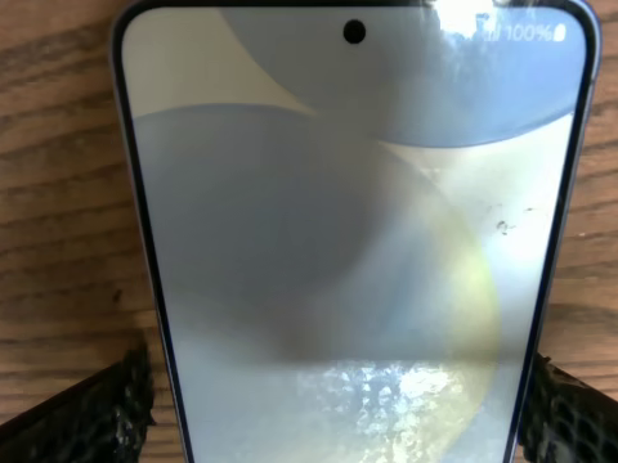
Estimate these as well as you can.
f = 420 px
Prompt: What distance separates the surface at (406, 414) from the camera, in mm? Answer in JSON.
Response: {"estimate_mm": 89}

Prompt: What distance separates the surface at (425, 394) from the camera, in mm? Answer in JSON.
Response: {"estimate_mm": 87}

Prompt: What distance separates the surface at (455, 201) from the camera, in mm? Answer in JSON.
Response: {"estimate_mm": 72}

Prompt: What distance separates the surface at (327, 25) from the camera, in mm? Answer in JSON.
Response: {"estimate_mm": 63}

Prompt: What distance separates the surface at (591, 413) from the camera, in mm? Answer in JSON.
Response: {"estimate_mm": 68}

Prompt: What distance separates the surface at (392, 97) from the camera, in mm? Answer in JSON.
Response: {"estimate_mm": 66}

